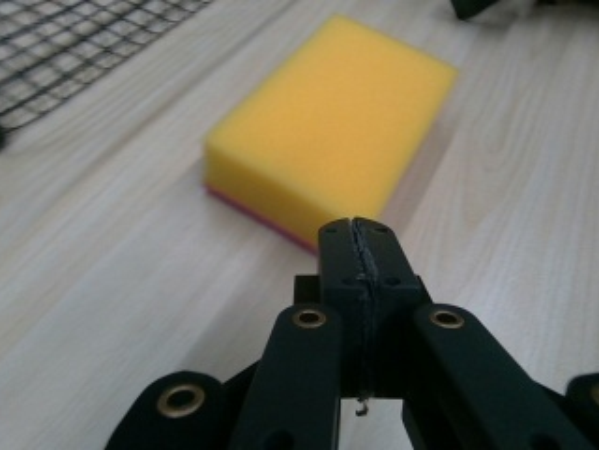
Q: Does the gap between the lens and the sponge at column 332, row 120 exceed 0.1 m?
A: yes
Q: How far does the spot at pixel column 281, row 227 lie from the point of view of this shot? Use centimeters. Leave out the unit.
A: 16.5
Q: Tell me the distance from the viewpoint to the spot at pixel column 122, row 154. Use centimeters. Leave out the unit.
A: 17.9
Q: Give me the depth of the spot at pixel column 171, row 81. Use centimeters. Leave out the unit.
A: 20.6
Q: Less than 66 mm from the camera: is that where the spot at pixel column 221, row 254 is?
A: no
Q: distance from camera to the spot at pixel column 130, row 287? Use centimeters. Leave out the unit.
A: 15.0
